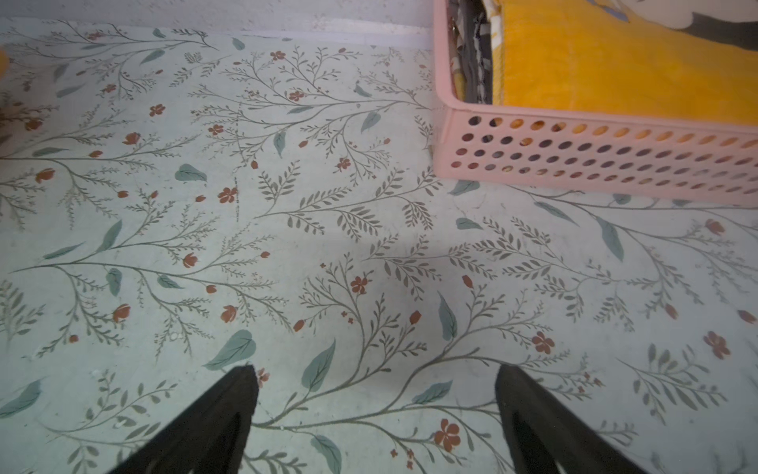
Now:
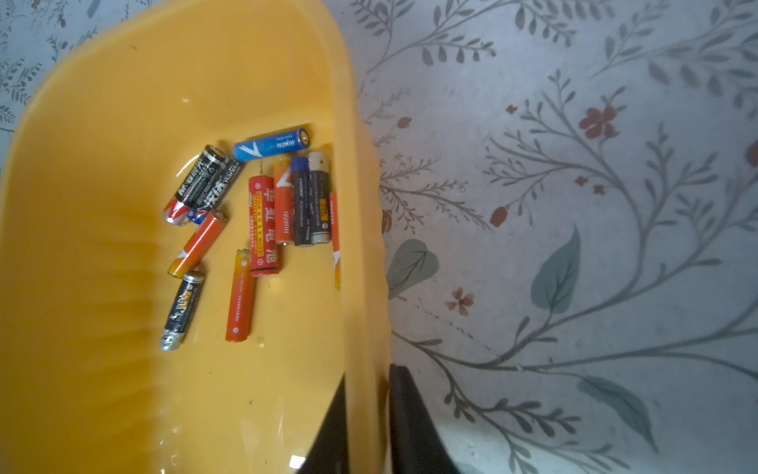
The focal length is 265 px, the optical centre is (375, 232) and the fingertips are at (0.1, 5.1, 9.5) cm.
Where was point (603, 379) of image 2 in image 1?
[325, 437]
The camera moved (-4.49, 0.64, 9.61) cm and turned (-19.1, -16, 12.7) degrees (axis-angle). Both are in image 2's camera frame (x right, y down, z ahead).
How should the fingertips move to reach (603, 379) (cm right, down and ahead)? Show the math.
Same point in image 1: (325, 437)
Lens distortion: small
With the camera's turn undone = (325, 437) rotated by (19.1, 16, -12.7) degrees = (432, 320)
Parallax in x = 432 - 603 = -171 px
Pixels from centre = 432 - 375 = 57 px
Depth = (focal length × move right - pixels from centre × move ahead) / parallax = (265 × (-4.49) - 57 × 9.61) / (-171) = (-1189.85 - 547.77) / (-171) = -1737.62 / (-171) = 10.2 cm
Right of the camera ≈ 8.8 cm
Down from the camera ≈ 5.3 cm
From the fingertips = (right, down, depth) - fingertips = (8.8, 5.3, 10.2) - (0.1, 5.1, 9.5) = (8.7, 0.2, 0.7) cm
If I closed now, would that point be between the fingertips? no
